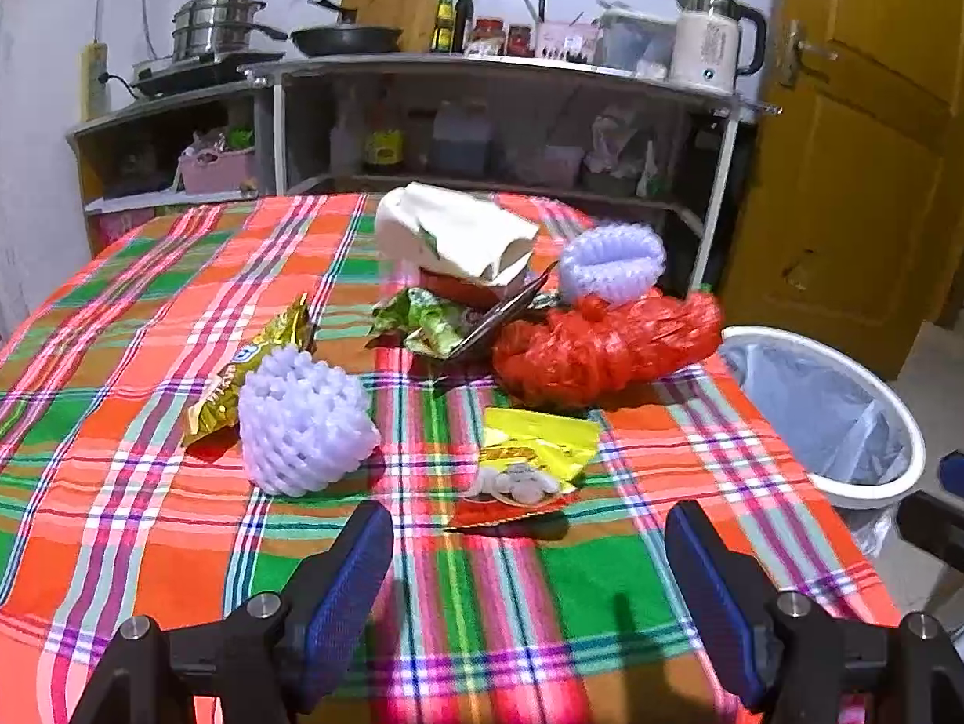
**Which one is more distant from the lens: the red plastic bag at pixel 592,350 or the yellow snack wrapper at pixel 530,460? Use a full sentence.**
As for the red plastic bag at pixel 592,350 and the yellow snack wrapper at pixel 530,460, the farther away is the red plastic bag.

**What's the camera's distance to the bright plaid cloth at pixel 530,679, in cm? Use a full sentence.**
From where the picture was taken, the bright plaid cloth at pixel 530,679 is about 13.1 centimeters away.

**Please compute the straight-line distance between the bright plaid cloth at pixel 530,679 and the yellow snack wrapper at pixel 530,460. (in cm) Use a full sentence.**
Measured point to point, the bright plaid cloth at pixel 530,679 and the yellow snack wrapper at pixel 530,460 are 8.1 centimeters apart.

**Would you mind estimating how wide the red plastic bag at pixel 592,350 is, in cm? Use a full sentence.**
From the image, the width of the red plastic bag at pixel 592,350 is estimated at 4.9 centimeters.

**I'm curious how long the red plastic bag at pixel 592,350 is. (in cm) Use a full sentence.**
Along its longest axis, the red plastic bag at pixel 592,350 measures 12.2 centimeters.

